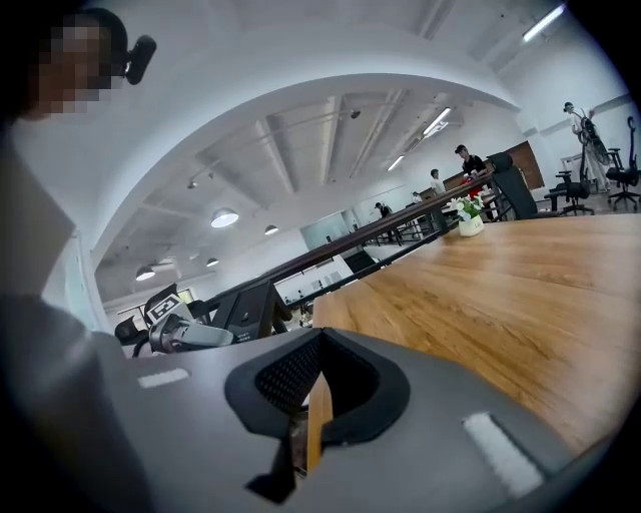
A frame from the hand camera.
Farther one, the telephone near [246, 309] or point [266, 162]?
point [266, 162]
